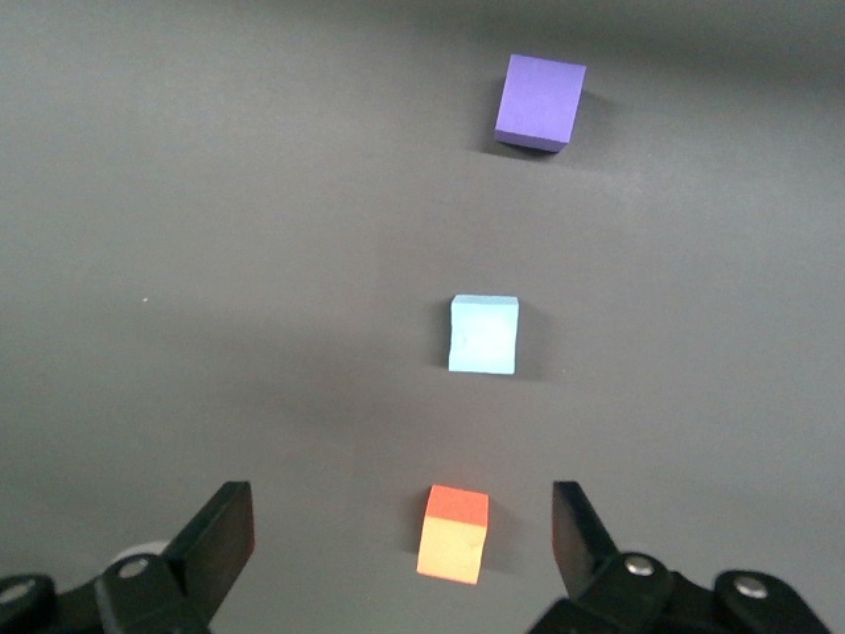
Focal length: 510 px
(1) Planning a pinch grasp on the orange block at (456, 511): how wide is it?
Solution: 0.060m
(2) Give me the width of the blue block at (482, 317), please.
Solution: 0.058m
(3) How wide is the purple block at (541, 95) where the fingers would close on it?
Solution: 0.060m
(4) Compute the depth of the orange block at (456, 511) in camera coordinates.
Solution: 0.502m
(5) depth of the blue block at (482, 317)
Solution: 0.471m
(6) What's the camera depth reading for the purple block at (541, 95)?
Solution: 0.407m
